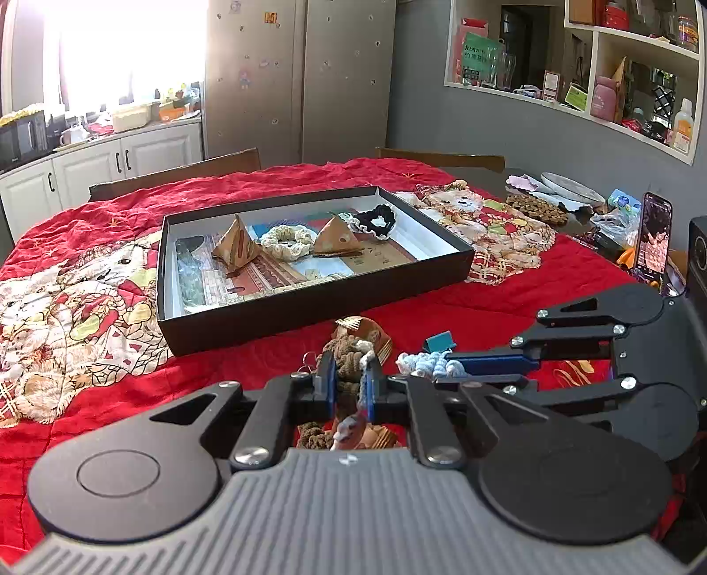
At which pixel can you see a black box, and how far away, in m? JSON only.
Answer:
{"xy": [309, 304], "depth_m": 0.276}

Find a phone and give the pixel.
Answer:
(653, 243)

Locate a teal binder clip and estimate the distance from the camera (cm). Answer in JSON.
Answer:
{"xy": [439, 343], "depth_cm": 27.1}

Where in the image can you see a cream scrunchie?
(287, 239)

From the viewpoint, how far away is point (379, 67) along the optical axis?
1388mm

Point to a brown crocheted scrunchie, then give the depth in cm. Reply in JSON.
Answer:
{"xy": [348, 354], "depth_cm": 14.5}

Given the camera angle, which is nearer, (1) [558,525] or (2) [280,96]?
(1) [558,525]

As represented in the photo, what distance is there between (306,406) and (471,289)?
0.297 meters

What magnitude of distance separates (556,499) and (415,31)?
1.791 meters

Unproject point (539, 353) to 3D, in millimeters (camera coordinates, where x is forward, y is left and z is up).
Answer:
(162, -109, -41)

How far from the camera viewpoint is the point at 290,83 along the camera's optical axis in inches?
49.82

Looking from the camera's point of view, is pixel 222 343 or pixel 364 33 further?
pixel 364 33

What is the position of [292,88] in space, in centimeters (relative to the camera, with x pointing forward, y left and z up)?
(128.6, 25.5, 86.3)

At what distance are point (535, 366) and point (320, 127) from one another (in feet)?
4.983

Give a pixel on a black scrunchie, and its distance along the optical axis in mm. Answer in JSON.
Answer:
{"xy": [376, 217], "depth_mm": 447}

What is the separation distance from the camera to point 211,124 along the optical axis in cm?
122.1

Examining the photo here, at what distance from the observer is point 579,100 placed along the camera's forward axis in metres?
0.745

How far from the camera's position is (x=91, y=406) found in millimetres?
185

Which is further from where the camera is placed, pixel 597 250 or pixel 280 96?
pixel 280 96

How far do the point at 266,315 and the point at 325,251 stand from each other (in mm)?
129

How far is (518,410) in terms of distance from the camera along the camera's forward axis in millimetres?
77

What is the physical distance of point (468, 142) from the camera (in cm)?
123.8

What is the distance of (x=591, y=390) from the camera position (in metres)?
0.116
